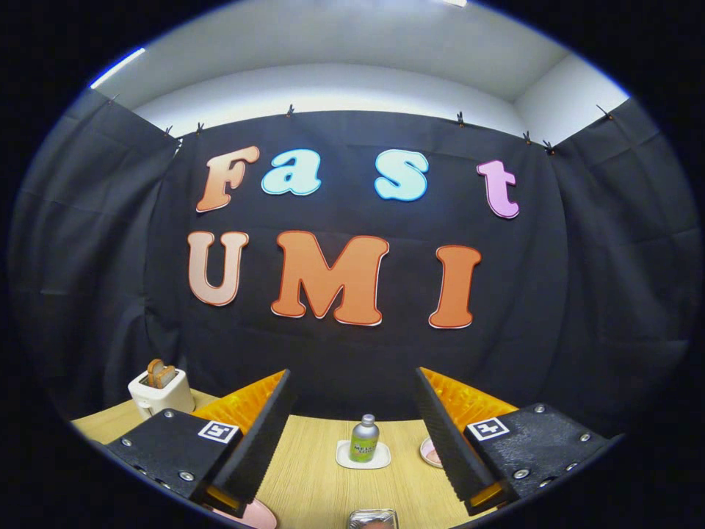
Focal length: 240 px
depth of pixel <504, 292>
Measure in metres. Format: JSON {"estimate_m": 0.704}
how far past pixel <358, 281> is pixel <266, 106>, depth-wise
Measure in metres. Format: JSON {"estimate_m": 0.169}
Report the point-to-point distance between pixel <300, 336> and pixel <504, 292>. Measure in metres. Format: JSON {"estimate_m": 0.712}
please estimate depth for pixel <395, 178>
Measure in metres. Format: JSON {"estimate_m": 0.769}
